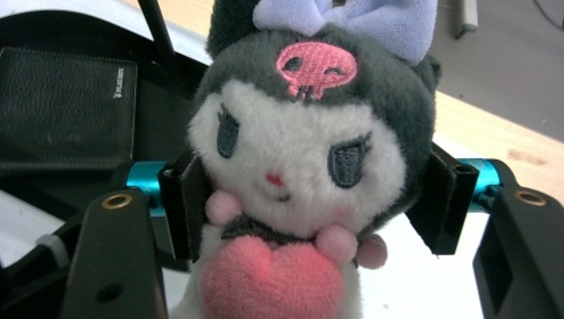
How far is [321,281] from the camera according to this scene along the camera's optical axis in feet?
0.223

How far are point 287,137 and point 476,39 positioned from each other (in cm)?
161.7

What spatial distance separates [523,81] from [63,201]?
162.6 centimetres

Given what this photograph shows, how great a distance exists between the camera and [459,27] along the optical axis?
4.192 feet

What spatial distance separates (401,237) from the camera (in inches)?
9.25

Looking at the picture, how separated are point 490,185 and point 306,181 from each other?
54 mm

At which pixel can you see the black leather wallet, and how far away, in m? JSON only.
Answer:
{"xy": [63, 109], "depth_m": 0.213}

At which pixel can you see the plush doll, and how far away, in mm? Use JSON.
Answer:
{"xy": [302, 165], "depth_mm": 74}

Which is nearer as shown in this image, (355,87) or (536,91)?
(355,87)

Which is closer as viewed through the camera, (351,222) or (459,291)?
(351,222)

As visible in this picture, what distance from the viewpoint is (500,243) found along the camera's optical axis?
6.9 cm

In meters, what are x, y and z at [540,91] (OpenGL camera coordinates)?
(1.110, 0.292, -1.230)

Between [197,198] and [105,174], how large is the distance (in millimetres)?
180

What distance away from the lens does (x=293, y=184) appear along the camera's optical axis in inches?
2.96

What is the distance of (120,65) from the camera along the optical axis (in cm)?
25.0

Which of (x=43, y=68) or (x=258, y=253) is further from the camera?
(x=43, y=68)

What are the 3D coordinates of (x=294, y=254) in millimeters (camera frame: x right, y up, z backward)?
(3, -24, -72)

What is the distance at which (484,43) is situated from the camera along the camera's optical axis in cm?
130.6

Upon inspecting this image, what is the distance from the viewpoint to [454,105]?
0.320 meters
